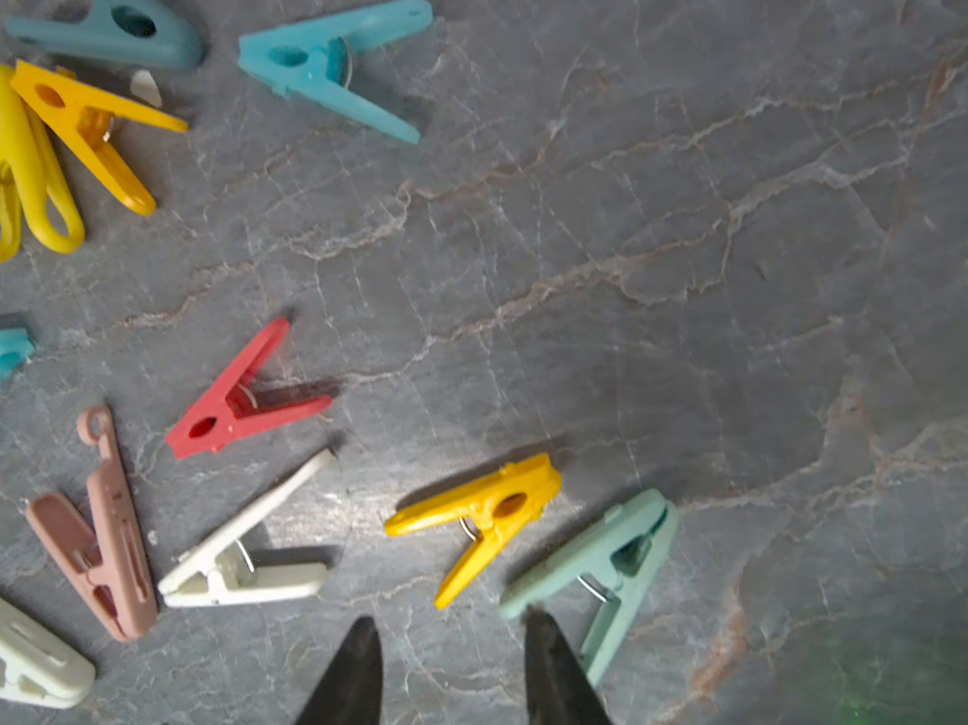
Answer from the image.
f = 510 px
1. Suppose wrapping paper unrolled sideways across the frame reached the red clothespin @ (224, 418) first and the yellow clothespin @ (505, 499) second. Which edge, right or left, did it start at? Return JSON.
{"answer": "left"}
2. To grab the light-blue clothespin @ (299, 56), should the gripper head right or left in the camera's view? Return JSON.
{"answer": "left"}
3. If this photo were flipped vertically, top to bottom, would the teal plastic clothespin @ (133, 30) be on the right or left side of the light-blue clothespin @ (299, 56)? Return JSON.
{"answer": "left"}
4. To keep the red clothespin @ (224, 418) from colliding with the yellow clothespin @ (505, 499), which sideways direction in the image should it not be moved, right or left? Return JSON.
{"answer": "right"}
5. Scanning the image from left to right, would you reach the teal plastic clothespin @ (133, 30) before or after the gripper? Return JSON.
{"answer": "before"}
